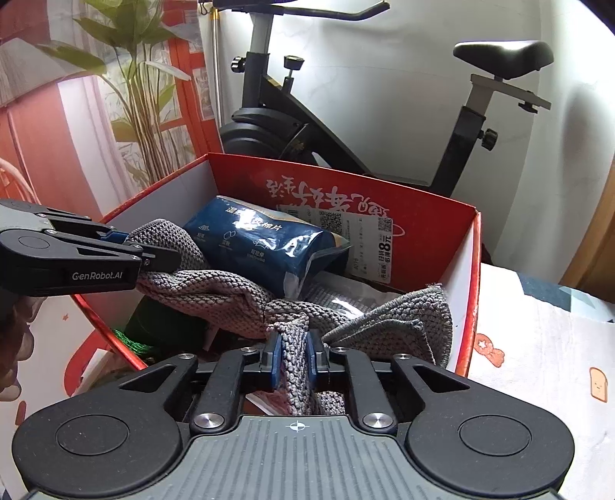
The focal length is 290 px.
depth from camera for the leafy plant @ (135, 77)
[A] 9 inches
[B] 17 inches
-> B
What's the depth to point (182, 190)?
[A] 7 inches
[B] 12 inches
-> B
What distance separates point (260, 467) from the camera?
[A] 2 inches
[B] 4 inches
[C] 3 inches
[D] 1 inch
-> A
Say the depth of point (446, 422).
[A] 4 inches
[B] 2 inches
-> B
What's nearer the camera in this picture, point (484, 399) or point (309, 169)?
[A] point (309, 169)
[B] point (484, 399)
-> B
how much further is point (168, 131) than point (493, 392) from the cam
[A] 13 inches
[B] 20 inches
[C] 31 inches
-> B
Let me check the distance from point (446, 422) to the leafy plant @ (135, 77).
[A] 38 inches
[B] 14 inches
[C] 27 inches
[D] 19 inches
-> C
